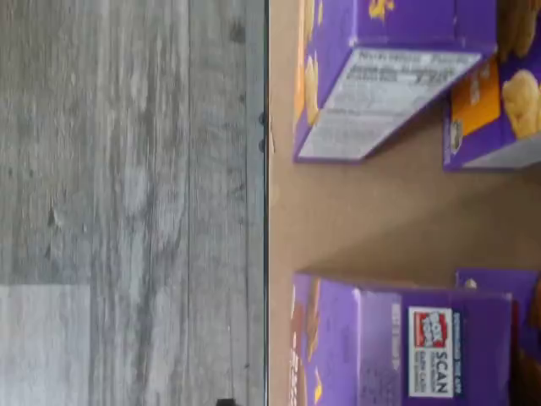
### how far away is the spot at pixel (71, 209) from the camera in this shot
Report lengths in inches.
About 16.1 in

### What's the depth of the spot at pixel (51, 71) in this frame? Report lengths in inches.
About 16.5 in

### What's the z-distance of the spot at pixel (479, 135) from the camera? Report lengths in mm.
About 303 mm

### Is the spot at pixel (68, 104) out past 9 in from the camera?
Yep

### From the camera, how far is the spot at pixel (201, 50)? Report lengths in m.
About 0.430 m

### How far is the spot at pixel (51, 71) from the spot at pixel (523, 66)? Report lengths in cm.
About 35.1 cm

